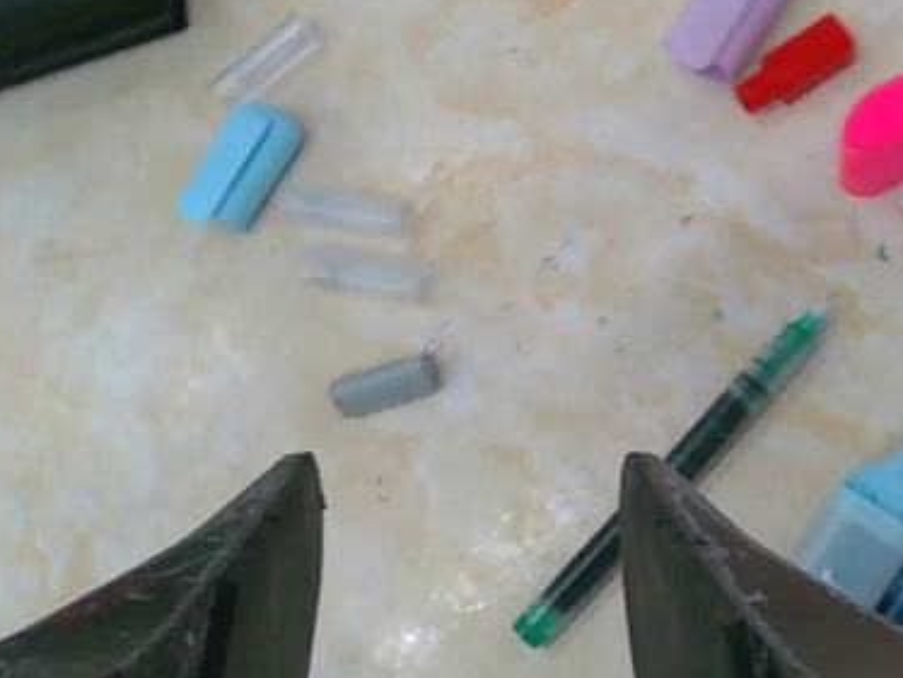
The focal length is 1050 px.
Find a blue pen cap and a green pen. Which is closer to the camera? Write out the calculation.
Blue pen cap: pixel (259, 141), depth: about 32.8 cm
Green pen: pixel (764, 377), depth: about 27.7 cm
Depths: 27.7 < 32.8
Answer: green pen
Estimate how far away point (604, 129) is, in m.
0.31
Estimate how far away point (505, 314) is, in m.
0.31
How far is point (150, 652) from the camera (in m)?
0.08
